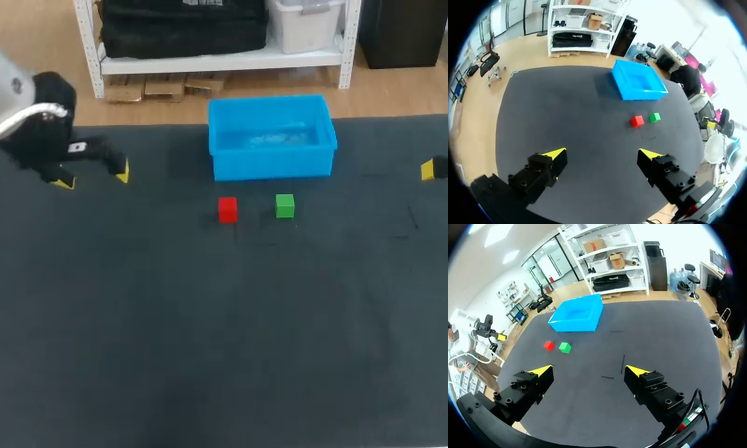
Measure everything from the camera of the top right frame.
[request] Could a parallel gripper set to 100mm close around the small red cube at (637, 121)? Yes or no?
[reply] Yes.
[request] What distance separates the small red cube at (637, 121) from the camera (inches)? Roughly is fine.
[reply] 12in.
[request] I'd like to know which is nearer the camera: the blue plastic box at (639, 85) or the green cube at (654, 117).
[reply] The green cube.
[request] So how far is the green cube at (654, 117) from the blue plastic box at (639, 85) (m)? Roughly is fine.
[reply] 0.17m.
